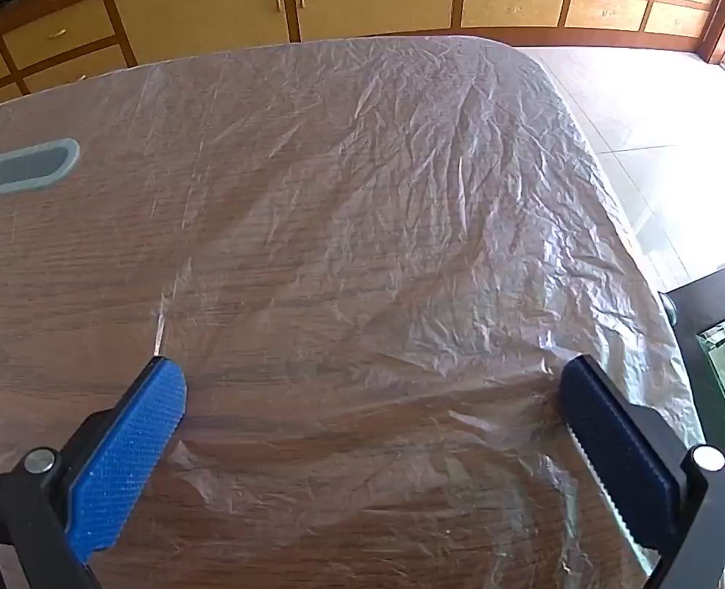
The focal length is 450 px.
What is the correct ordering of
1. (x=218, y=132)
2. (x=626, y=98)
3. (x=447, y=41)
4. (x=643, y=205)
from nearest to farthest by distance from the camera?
(x=218, y=132), (x=447, y=41), (x=643, y=205), (x=626, y=98)

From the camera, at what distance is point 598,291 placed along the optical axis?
11.7 centimetres

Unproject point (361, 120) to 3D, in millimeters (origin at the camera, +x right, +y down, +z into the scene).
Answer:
(-1, -61, 152)

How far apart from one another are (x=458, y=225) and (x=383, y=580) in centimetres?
9.7

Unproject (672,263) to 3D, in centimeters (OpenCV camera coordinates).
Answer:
(80.8, -5.8, 98.7)

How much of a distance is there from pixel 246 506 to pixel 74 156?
0.487 ft

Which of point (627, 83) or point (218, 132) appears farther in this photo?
point (627, 83)

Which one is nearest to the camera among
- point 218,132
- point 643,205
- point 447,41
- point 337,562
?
point 337,562

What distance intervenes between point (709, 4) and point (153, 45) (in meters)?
2.325

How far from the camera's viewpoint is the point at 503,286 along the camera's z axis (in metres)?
0.119

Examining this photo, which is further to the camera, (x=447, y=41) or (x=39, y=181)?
(x=447, y=41)

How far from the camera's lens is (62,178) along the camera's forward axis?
0.478ft

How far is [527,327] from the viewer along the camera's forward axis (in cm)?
11.3

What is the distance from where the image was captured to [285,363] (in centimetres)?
11.1

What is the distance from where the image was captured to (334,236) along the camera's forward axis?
12.8cm

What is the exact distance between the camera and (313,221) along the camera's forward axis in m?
0.131

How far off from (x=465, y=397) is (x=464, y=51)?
14.9 cm

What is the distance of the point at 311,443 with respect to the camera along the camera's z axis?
0.101m

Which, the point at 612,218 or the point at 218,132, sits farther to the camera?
the point at 218,132

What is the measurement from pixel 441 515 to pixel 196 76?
7.28 inches

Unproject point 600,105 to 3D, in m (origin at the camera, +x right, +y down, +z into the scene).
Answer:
(0.810, -0.621, 1.288)

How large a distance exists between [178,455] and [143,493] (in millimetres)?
14

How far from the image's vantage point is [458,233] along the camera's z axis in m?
0.128
